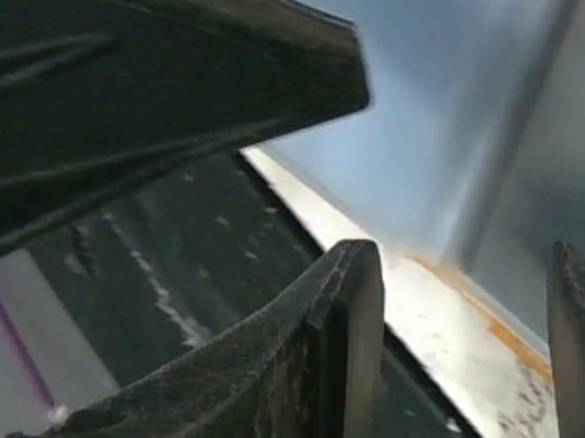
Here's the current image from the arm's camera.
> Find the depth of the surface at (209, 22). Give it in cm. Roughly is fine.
It's 11 cm away.
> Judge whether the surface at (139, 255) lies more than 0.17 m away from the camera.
Yes
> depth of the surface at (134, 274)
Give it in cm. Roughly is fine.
Its depth is about 31 cm.
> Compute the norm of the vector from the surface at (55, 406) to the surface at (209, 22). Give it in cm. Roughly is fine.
Estimated: 30 cm.
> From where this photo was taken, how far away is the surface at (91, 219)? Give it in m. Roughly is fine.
The camera is 0.32 m from the surface at (91, 219).
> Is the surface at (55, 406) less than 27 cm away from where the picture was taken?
No
